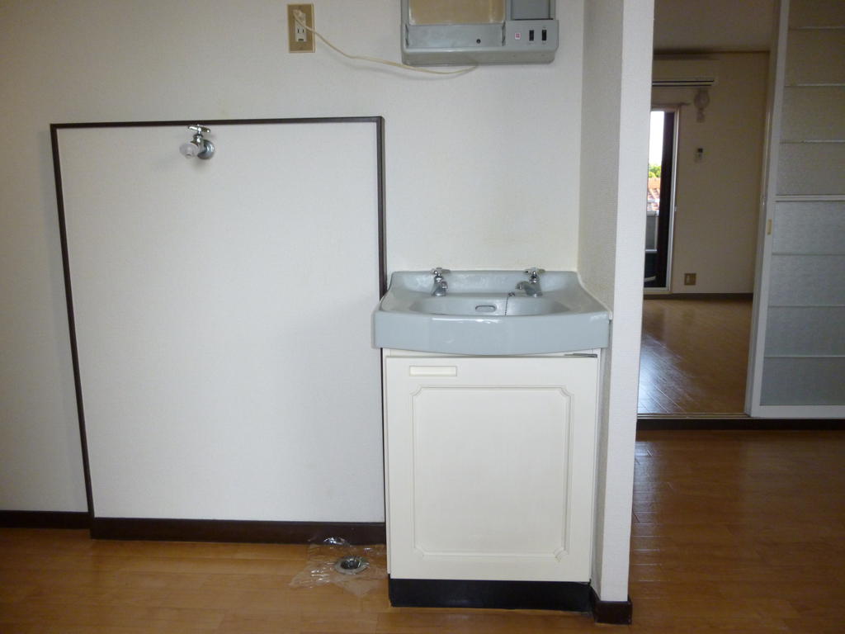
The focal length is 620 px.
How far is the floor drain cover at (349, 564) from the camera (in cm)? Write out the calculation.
Edge pixels: (335, 564), (368, 564)
True span ≈ 10.9 cm
Apparent span = 368 - 335 = 33 px
Depth = focal length * true span / apparent span = 620 * 10.9 / 33 = 204.8 cm
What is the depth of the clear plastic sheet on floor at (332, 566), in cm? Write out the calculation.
Edge pixels: (298, 572), (383, 582)
True span ≈ 27.8 cm
Apparent span = sqrt((383 - 298)^2 + (582 - 572)^2) = 86 px
Depth = focal length * true span / apparent span = 620 * 27.8 / 86 = 200.4 cm
